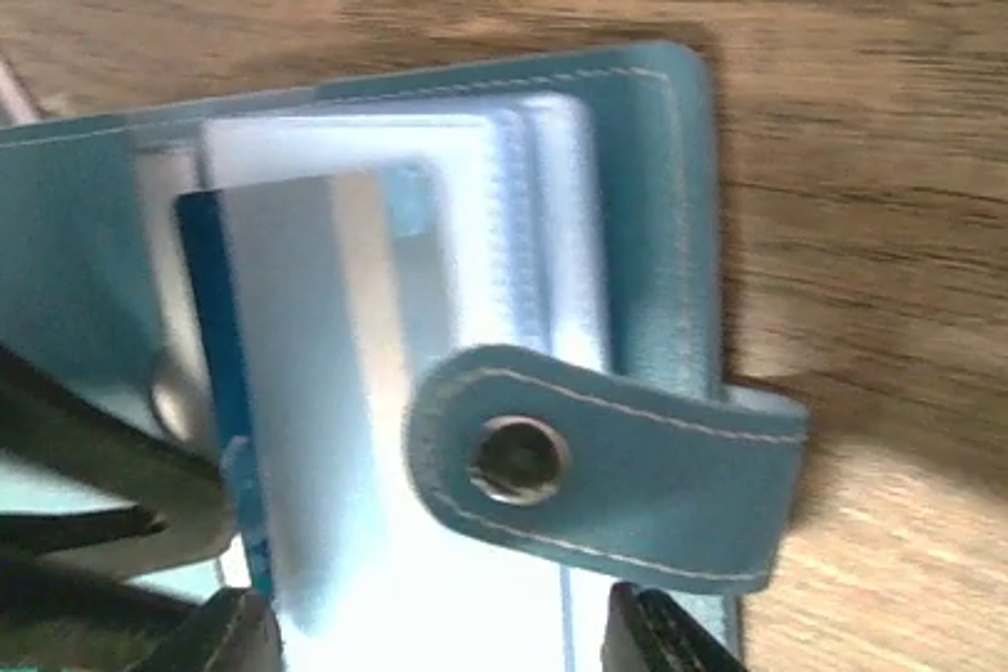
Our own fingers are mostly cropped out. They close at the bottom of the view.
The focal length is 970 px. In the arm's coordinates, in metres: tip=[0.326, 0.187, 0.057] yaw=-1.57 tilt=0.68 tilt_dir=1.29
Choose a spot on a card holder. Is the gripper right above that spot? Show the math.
Card holder: pixel (665, 489)
Where the gripper would land: (542, 568)
Error right in the picture ≈ 0.011 m
Error up in the picture ≈ 0.012 m
Picture right, in the arm's axes = (cos(yaw), sin(yaw)) = (cos(-1.57), sin(-1.57)) = (0.001, -1.000)
Picture up, in the arm's axes = (-sin(yaw), cos(yaw)) = (1.000, 0.001)
Move = error right · picture right + error up · picture up = 0.011 · (0.001, -1.000) + 0.012 · (1.000, 0.001) = (0.012, -0.011) m
New position = tip + move = (0.326, 0.187) + (0.012, -0.011) = (0.338, 0.176) m
Length of the move = √(0.012² + (-0.011)²) = 0.016 m
Lined up (within 0.02 m)? 0.016 < 0.02, so yes
